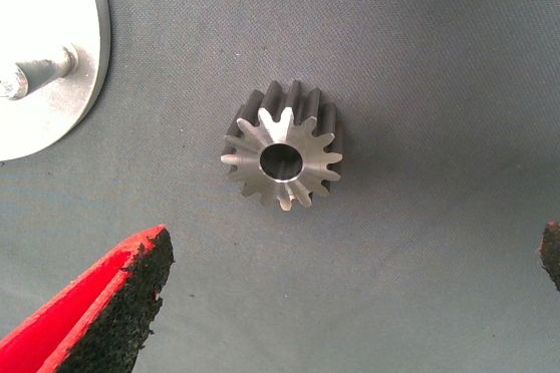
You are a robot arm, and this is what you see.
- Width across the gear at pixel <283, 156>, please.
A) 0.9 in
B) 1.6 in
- B) 1.6 in
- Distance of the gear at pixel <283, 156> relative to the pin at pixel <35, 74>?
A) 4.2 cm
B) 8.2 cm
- B) 8.2 cm
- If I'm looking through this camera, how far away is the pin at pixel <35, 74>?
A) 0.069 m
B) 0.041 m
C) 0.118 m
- C) 0.118 m
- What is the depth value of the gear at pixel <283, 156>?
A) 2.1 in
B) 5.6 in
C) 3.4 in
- B) 5.6 in
